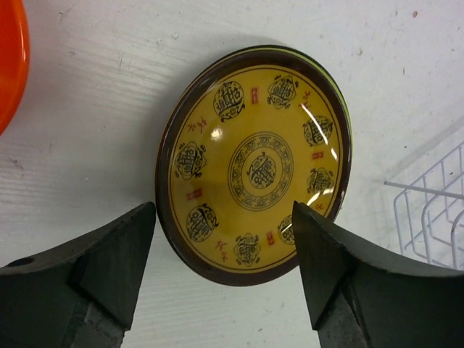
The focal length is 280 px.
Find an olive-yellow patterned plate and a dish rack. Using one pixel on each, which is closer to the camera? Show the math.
Olive-yellow patterned plate: at (257, 141), depth ≈ 18.7 cm
Dish rack: at (429, 204), depth ≈ 30.3 cm
Compare the depths: 18.7 < 30.3
Answer: olive-yellow patterned plate
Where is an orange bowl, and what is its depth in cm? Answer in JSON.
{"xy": [13, 23], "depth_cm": 9.3}
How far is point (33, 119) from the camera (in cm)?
14.3
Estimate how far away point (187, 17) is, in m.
0.16
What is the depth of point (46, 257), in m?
0.08
